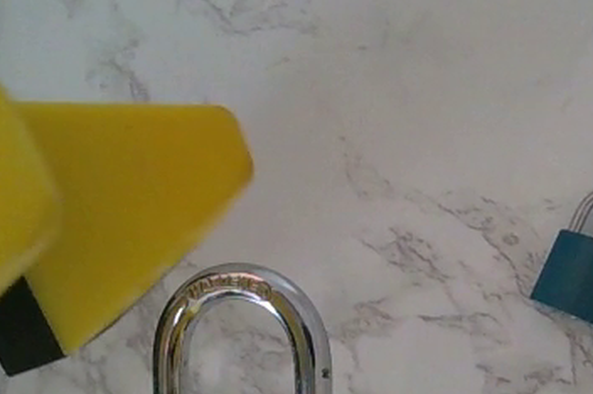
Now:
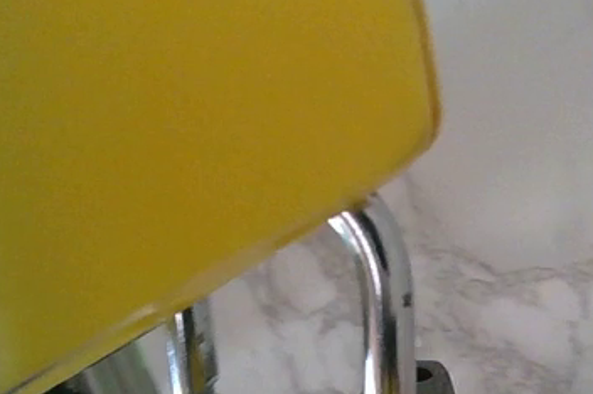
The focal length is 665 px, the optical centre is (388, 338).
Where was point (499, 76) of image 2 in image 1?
[262, 175]
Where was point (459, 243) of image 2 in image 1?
[252, 322]
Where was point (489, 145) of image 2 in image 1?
[263, 235]
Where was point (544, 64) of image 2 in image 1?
[295, 160]
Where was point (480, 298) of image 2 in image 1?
[276, 367]
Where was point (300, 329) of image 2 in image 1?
out of view
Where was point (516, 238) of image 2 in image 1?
hidden
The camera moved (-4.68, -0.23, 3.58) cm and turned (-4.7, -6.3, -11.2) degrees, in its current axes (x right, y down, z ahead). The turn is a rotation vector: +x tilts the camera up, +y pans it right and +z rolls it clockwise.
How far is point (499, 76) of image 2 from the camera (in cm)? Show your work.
Same point in image 1: (262, 175)
Lens distortion: small
Corrected for the turn = (262, 175) rotated by (4.7, 6.3, 11.2) degrees = (374, 104)
Parallax in x = 374 - 499 = -125 px
Pixels from centre = 374 - 388 = -14 px
Depth = (focal length * move right - pixels from centre * move ahead) / parallax = (665 * (-4.68) - (-14) * 3.58) / (-125) = (-3112.2 - (-50.12)) / (-125) = -3062.08 / (-125) = 24.5 cm
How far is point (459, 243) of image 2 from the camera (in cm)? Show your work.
Same point in image 1: (252, 322)
Lens distortion: small
Corrected for the turn = (252, 322) rotated by (4.7, 6.3, 11.2) degrees = (337, 249)
Parallax in x = 337 - 459 = -122 px
Pixels from centre = 337 - 388 = -51 px
Depth = (focal length * move right - pixels from centre * move ahead) / parallax = (665 * (-4.68) - (-51) * 3.58) / (-122) = (-3112.2 - (-182.58)) / (-122) = -2929.62 / (-122) = 24.0 cm
